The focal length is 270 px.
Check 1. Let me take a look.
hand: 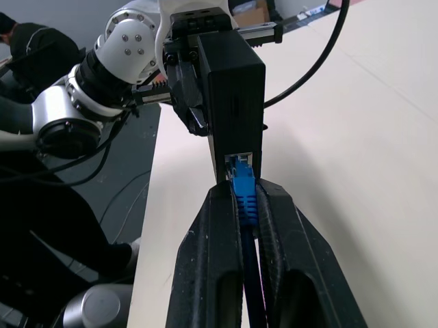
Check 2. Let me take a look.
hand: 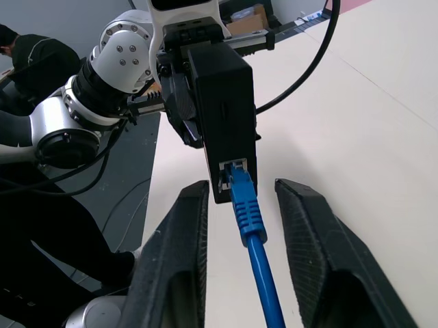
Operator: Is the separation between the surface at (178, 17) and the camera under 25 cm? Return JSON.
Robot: {"value": true}
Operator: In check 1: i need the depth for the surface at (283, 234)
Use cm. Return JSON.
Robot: {"value_cm": 6.4}
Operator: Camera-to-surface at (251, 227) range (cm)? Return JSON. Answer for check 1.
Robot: {"value_cm": 8.0}
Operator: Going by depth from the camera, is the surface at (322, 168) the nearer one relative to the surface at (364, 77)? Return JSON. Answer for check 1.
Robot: {"value": true}
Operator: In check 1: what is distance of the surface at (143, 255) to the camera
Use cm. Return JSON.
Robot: {"value_cm": 33.7}
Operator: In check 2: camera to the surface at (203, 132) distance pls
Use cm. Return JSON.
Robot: {"value_cm": 11.2}
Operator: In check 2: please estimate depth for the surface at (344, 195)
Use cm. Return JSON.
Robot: {"value_cm": 29.1}
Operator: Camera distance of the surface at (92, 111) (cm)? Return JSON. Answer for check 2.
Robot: {"value_cm": 27.0}
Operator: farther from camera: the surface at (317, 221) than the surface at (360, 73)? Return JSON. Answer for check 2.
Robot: {"value": false}
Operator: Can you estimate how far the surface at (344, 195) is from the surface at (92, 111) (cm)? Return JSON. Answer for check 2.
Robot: {"value_cm": 27.8}
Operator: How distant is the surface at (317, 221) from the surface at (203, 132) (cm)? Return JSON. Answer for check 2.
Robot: {"value_cm": 6.1}
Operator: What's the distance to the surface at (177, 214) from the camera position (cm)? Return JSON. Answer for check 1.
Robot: {"value_cm": 36.4}
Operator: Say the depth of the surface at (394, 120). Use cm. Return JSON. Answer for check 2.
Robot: {"value_cm": 33.9}
